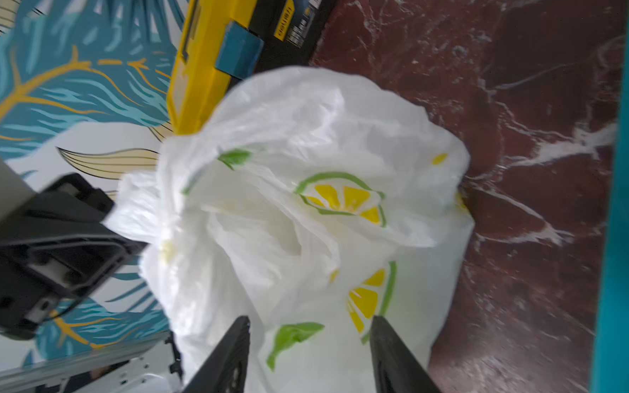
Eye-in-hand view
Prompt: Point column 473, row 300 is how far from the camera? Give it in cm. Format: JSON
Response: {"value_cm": 23.6}

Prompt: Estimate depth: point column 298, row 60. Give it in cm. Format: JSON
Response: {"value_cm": 42.8}

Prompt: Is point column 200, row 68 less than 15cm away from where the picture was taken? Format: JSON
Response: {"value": false}

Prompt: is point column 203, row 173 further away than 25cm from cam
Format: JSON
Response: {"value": false}

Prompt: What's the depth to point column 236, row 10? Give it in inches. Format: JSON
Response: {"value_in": 12.7}

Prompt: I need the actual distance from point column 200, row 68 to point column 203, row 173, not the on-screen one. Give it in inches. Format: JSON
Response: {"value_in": 12.9}

